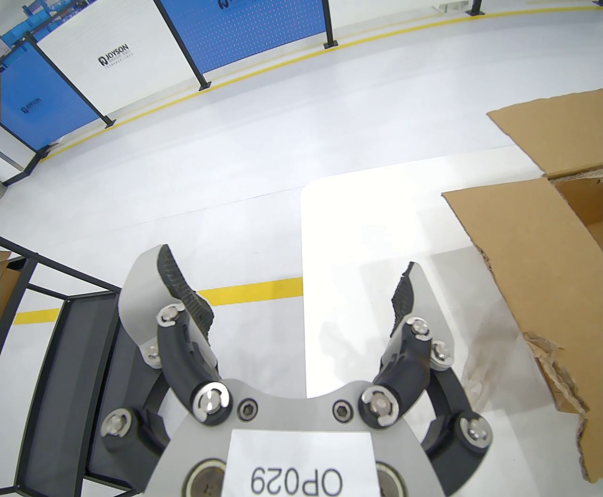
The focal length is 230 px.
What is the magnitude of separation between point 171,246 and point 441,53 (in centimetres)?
252.5

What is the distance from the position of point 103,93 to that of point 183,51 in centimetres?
110.9

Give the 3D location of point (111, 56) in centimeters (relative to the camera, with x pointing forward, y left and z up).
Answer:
(209.3, 185.4, 202.2)

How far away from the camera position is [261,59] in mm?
2251

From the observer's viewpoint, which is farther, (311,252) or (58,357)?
(58,357)

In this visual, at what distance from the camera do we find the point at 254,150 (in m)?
1.645

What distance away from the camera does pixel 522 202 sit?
0.199m

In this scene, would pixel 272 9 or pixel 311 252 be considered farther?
pixel 272 9

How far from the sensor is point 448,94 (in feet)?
4.724

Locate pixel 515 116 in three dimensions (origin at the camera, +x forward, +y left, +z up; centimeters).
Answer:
(25.8, -28.0, 17.2)

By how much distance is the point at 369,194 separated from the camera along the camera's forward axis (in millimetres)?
448

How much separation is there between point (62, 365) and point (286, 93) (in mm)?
2284

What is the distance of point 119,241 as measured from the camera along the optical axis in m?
1.562

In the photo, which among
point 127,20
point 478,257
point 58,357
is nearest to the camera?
point 478,257

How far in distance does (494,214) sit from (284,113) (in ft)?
6.331

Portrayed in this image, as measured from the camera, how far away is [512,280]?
0.553 feet

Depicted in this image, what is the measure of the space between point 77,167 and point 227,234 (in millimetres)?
2332

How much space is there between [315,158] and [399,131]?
0.550m

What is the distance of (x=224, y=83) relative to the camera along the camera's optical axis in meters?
2.304

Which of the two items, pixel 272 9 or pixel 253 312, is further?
pixel 272 9

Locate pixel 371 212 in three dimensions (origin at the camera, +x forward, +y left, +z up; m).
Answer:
(0.428, -0.151, 0.078)

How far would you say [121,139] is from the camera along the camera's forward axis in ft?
7.623

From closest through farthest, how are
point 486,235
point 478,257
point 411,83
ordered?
point 486,235 < point 478,257 < point 411,83
